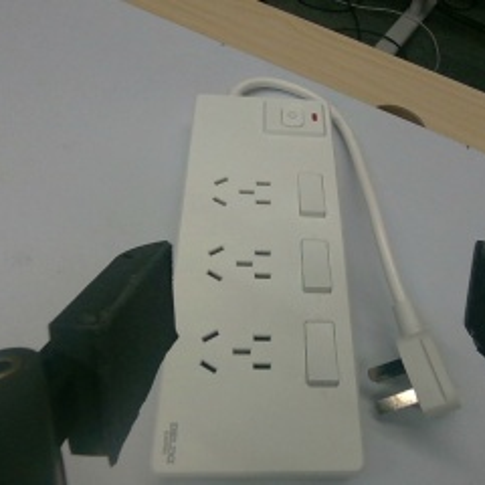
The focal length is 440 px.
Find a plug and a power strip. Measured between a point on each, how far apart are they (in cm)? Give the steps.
Plug: at (431, 395), depth ≈ 17.9 cm
Power strip: at (257, 391), depth ≈ 18.4 cm
Difference across the image ≈ 7.1 cm
Depth difference = 18.4 - 17.9 = 0.5 cm
Distance = √(difference across the image² + depth difference²) = √(7.1² + 0.5²) = 7.1 cm
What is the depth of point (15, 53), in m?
0.319
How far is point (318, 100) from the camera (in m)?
0.311
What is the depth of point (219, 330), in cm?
19.7
